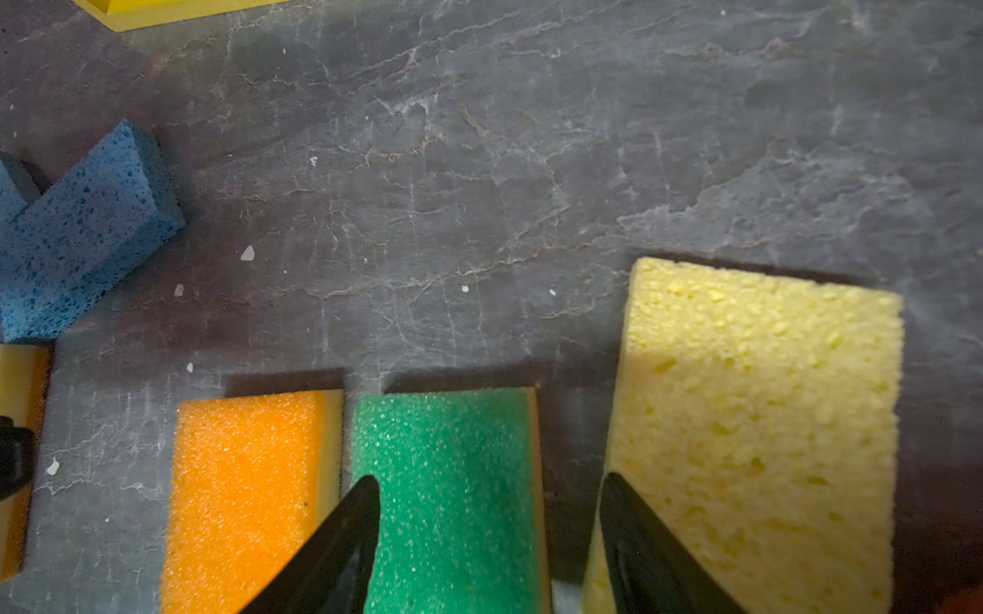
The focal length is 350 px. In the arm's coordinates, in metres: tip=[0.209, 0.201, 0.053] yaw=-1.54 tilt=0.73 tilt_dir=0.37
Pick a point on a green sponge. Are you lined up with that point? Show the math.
Green sponge: pixel (448, 448)
Spot straight below the gripper: (500, 473)
Offset right in the image ≈ -0.019 m
Offset up in the image ≈ 0.006 m
Image right, in the arm's axes = (cos(yaw), sin(yaw)) = (cos(-1.54), sin(-1.54)) = (0.031, -1.000)
Image up, in the arm's axes = (-sin(yaw), cos(yaw)) = (1.000, 0.031)
Move = offset right × image right + offset up × image up = -0.019 × (0.031, -1.000) + 0.006 × (1.000, 0.031) = (0.005, 0.019) m
Goal = tip + move = (0.209, 0.201) + (0.005, 0.019) = (0.214, 0.220) m
Distance to move = √(0.005² + 0.019²) = 0.01965 m
Lined up (within 0.02 m)? 0.01965 < 0.02, so yes
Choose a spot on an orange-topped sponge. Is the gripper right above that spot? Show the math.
Orange-topped sponge: pixel (257, 448)
Spot straight below the gripper: (500, 473)
Offset right in the image ≈ -0.101 m
Offset up in the image ≈ 0.002 m
Image right, in the arm's axes = (cos(yaw), sin(yaw)) = (cos(-1.54), sin(-1.54)) = (0.031, -1.000)
Image up, in the arm's axes = (-sin(yaw), cos(yaw)) = (1.000, 0.031)
Move = offset right × image right + offset up × image up = -0.101 × (0.031, -1.000) + 0.002 × (1.000, 0.031) = (-0.001, 0.101) m
Goal = tip + move = (0.209, 0.201) + (-0.001, 0.101) = (0.208, 0.302) m
Distance to move = √((-0.001)² + 0.101²) = 0.101 m
Lined up (within 0.02 m)? 0.101 ≥ 0.02, so no
